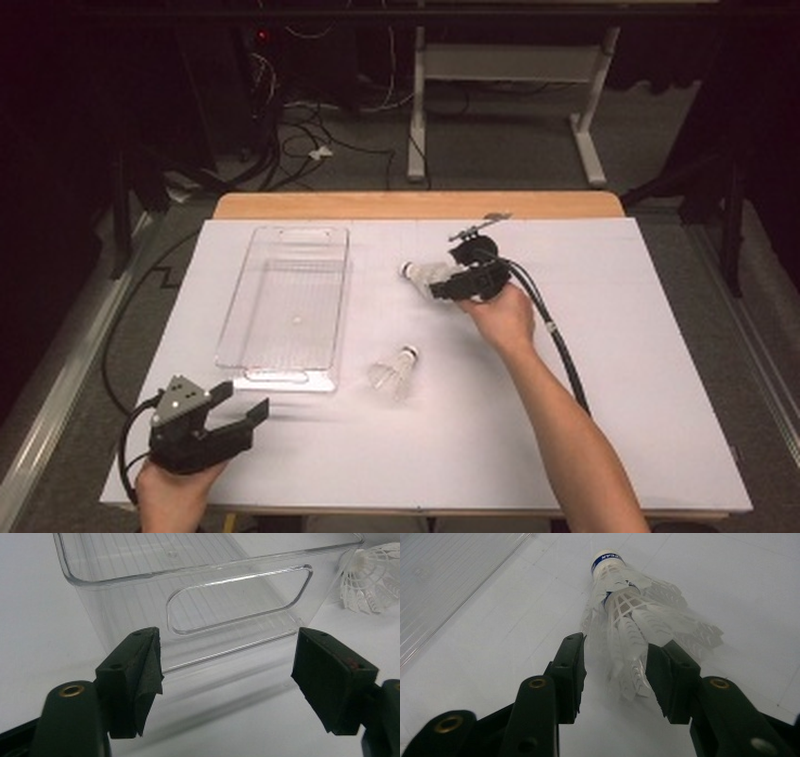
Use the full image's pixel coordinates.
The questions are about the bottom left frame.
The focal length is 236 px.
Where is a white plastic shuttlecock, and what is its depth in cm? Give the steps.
Position in the image: (379, 579)
Opposite edges: (375, 547), (388, 606)
Span in the image = √((388 - 375)² + (606 - 547)²) = 60 px
Actual span ≈ 5.7 cm
Distance = focal length × actual span / span in the image = 236 × 5.7 / 60 = 22.4 cm
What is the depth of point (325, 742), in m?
0.148
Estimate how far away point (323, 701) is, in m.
0.088
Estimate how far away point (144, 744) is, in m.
0.133
